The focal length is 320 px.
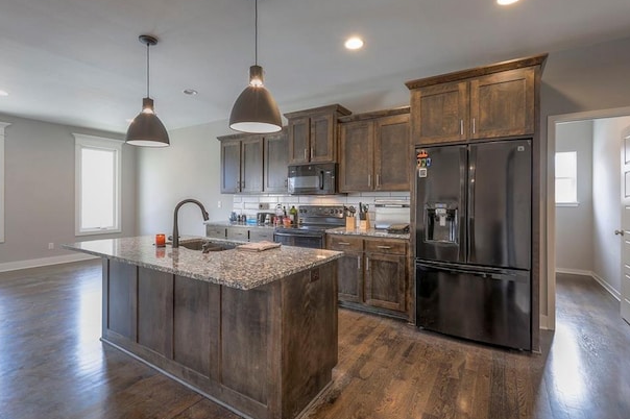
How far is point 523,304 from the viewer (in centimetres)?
274

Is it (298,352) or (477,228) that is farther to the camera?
(477,228)

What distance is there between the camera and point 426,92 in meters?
3.10

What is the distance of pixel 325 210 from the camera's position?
4489 mm

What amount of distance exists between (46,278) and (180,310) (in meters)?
4.26

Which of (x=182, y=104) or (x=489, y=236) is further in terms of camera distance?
(x=182, y=104)

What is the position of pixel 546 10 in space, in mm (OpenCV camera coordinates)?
(1779, -1532, 2459)

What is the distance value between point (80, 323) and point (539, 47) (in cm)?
532

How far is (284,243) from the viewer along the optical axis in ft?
13.5

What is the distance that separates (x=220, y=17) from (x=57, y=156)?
18.0ft

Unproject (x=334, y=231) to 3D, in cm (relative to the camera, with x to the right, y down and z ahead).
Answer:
(23, 26, 375)

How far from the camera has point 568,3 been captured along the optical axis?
7.77 ft

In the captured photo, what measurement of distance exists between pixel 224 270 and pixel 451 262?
218 cm

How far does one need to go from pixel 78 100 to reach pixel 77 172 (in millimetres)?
2296

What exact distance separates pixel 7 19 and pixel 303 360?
354 centimetres

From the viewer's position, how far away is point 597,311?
365 centimetres

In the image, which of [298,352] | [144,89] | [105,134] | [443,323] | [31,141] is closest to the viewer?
[298,352]

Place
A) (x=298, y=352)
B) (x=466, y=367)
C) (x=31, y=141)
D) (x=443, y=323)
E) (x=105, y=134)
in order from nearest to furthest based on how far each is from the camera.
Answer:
(x=298, y=352) < (x=466, y=367) < (x=443, y=323) < (x=31, y=141) < (x=105, y=134)

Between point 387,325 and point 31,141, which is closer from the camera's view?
point 387,325

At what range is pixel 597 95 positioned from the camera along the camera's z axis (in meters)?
3.00

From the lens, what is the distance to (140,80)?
3.84m

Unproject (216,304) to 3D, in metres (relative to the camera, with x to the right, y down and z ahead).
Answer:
(-0.63, 0.61, 2.00)

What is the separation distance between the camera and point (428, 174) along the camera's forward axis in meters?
3.08
